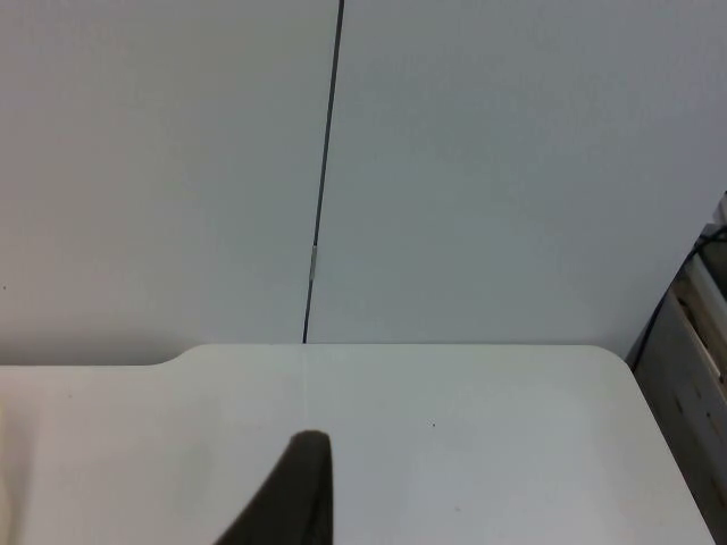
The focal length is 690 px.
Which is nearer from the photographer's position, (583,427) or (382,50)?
(382,50)

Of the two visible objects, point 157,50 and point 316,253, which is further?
point 316,253

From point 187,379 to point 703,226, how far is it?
563mm

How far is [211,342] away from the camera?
2.513 feet

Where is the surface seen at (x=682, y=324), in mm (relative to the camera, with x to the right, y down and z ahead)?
(434, 43, 949)

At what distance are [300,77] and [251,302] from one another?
0.263 m

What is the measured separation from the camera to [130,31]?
1.678 feet

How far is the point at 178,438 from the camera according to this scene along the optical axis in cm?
67.3

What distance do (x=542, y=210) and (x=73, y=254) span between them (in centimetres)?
45.2

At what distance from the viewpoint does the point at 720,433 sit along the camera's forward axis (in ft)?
2.831

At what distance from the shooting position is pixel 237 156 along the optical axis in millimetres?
599

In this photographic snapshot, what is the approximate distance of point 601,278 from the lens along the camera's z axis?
0.769 metres

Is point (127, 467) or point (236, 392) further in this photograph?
point (236, 392)

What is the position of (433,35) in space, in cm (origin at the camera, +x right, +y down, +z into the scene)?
(5.5, -20.0, 54.1)

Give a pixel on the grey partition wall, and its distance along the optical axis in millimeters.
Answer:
[511, 170], 646 millimeters

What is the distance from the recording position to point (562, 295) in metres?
0.782

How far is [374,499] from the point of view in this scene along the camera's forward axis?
0.652 m

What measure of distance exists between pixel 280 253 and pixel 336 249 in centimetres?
5.6
